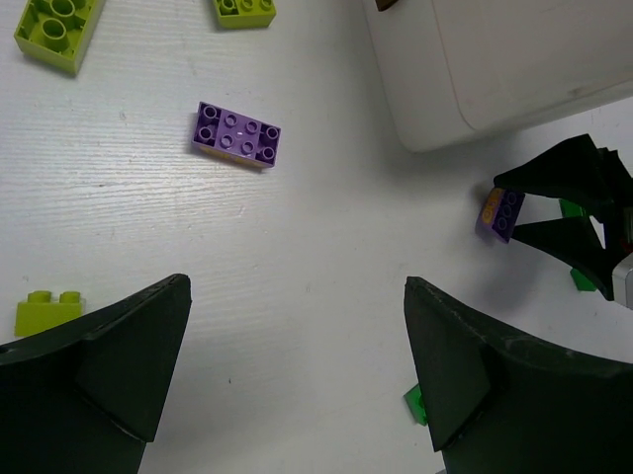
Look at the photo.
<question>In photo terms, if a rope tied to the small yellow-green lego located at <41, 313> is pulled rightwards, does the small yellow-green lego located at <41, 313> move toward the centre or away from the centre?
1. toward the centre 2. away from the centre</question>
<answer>1. toward the centre</answer>
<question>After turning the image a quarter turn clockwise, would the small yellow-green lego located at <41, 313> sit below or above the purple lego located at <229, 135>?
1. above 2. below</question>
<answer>1. above</answer>
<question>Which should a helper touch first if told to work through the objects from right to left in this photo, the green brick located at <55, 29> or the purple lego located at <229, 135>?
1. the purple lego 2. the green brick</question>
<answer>1. the purple lego</answer>
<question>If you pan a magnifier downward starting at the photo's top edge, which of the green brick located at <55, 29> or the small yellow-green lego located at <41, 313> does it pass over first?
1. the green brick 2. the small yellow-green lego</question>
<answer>1. the green brick</answer>
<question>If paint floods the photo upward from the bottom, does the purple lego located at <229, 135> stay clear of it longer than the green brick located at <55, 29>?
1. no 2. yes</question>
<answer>1. no</answer>
